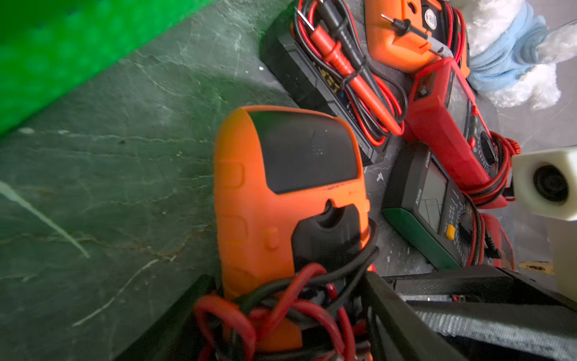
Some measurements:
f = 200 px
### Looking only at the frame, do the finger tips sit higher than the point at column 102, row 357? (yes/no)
yes

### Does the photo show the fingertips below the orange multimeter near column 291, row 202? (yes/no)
yes

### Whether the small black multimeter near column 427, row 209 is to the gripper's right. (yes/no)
yes

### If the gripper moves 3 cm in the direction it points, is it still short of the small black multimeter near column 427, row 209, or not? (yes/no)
yes

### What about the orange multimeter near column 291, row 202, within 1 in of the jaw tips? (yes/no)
no

